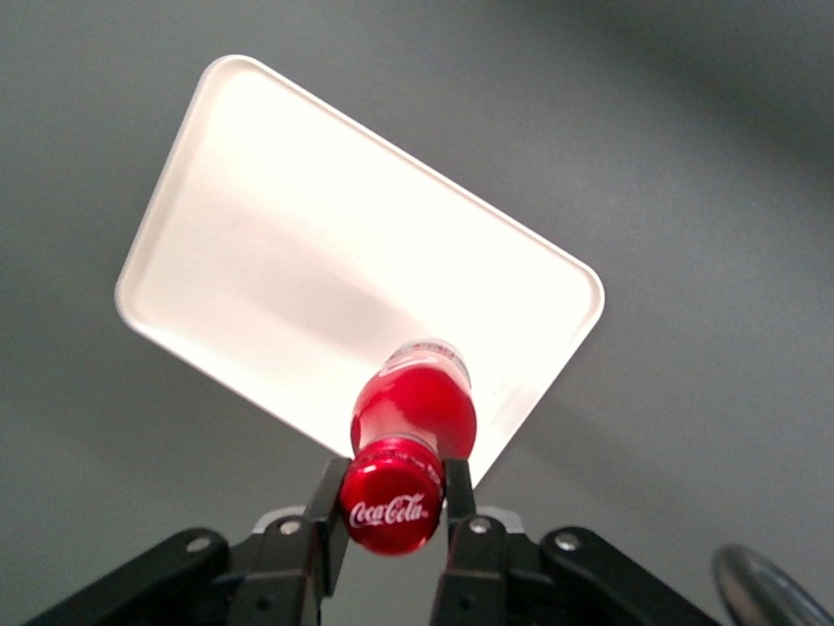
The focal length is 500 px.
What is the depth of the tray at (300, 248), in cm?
41.7
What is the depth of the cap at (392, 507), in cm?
12.4
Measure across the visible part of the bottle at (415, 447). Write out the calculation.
Physical span: about 4.1 cm
Edge pixels: (350, 437), (467, 456)
Apparent span = sqrt((467 - 350)^2 + (456 - 437)^2) = 119 px
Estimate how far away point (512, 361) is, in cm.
42.2
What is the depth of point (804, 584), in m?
0.45
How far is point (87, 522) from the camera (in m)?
0.51
